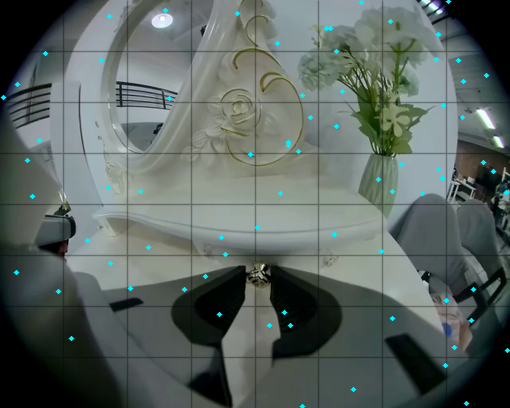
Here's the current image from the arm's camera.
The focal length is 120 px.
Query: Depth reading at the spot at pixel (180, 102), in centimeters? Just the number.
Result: 13.7
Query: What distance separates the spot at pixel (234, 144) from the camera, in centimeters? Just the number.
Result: 16.5
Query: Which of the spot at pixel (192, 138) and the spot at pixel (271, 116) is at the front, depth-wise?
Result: spot at pixel (271, 116)
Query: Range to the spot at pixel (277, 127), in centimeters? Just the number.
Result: 14.3
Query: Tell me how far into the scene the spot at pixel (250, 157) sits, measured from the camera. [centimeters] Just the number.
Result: 17.1
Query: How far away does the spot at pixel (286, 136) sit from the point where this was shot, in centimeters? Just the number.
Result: 14.6
